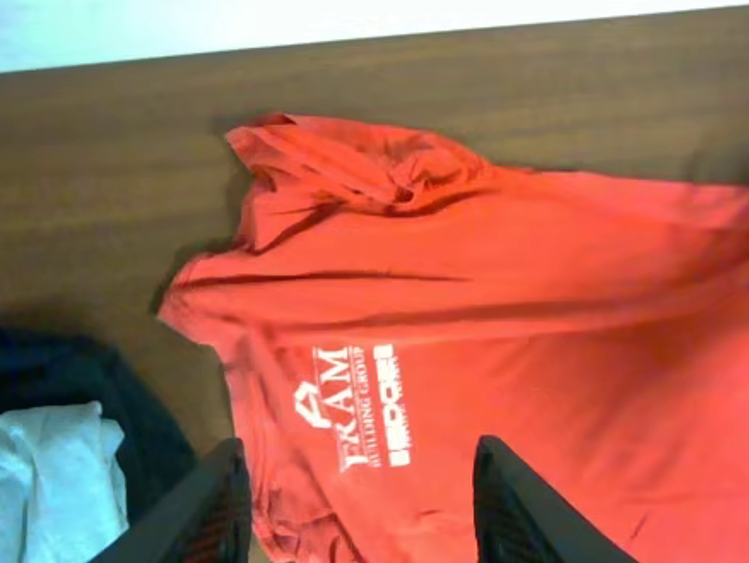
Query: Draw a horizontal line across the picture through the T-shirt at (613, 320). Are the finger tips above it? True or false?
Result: false
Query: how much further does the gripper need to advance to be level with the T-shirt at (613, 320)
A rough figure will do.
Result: 35 cm
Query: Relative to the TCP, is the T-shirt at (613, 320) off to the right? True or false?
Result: true
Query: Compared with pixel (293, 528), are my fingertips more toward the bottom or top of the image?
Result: top
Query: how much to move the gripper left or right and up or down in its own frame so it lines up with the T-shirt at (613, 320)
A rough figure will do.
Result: right by 22 cm, then down by 18 cm
